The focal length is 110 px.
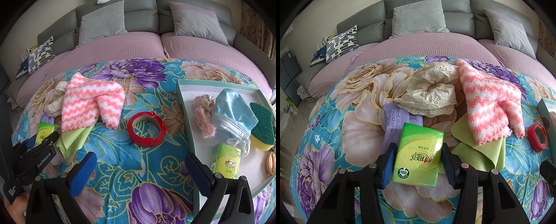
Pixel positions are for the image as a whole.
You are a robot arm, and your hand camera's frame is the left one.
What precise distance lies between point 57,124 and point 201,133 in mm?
291

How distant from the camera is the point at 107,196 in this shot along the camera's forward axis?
0.120m

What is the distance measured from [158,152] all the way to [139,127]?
0.050 m

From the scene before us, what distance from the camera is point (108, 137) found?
6.44 inches

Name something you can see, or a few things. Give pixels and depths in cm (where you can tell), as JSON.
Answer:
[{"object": "blue mask", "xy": [232, 112]}, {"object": "pink cloth", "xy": [89, 104], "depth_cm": 18.2}, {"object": "blanket", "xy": [155, 172], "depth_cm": 13.3}, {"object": "pink scrunchie", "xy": [205, 113], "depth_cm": 12.9}, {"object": "tray", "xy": [186, 110]}, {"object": "sponge", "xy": [262, 127]}]

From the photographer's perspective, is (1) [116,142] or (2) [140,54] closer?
(1) [116,142]

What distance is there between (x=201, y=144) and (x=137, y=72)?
21.4cm

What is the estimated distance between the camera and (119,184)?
0.129 meters

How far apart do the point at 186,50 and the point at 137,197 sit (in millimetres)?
496

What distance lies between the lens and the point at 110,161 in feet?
0.479

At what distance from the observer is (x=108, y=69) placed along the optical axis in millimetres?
273

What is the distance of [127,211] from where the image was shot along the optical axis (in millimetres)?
107

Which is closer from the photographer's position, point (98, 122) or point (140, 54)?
point (98, 122)

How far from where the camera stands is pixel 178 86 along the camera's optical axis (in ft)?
0.558

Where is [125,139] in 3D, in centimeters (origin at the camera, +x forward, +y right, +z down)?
(16.1, -2.2, 2.7)

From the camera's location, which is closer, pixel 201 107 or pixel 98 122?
pixel 201 107

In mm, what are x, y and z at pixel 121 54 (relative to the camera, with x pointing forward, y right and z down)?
(337, -68, -255)

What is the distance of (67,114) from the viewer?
16.6 cm
